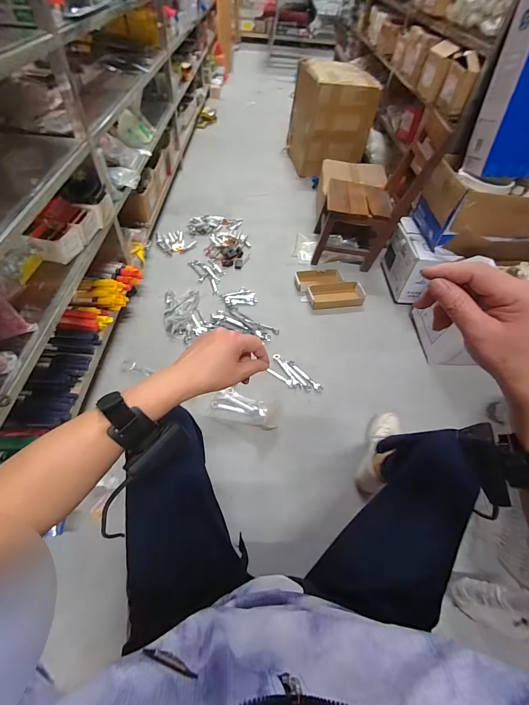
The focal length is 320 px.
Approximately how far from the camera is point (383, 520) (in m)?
0.54

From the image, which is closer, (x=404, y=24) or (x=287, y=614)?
(x=287, y=614)

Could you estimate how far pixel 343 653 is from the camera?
24.3 cm

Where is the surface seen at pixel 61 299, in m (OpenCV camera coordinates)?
(-0.493, -0.128, 0.779)

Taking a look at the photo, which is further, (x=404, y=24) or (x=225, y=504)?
(x=404, y=24)

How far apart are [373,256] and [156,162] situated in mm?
1100

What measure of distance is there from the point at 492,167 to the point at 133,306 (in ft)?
4.28

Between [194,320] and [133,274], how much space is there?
0.859 feet

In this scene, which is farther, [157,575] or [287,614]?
[157,575]

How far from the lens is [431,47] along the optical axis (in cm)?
128.7

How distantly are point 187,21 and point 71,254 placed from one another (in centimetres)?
210.6

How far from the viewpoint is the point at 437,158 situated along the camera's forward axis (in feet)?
3.66

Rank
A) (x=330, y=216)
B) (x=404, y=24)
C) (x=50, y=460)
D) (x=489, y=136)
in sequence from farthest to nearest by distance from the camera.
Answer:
(x=404, y=24) → (x=330, y=216) → (x=489, y=136) → (x=50, y=460)

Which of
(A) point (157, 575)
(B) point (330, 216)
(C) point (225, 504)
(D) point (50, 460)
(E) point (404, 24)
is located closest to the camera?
(D) point (50, 460)

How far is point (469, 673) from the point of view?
0.20m

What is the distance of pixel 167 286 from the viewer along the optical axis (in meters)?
1.31

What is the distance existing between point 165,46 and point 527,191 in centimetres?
174.6

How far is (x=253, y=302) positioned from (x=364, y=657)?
1.17 meters

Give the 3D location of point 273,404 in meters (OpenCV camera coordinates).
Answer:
(0.028, 0.160, 0.986)

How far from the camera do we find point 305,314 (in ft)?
4.38

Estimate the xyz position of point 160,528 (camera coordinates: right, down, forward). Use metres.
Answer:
(-0.152, 0.259, 0.473)

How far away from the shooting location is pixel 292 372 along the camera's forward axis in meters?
1.10

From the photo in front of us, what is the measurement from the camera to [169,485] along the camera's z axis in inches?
18.86
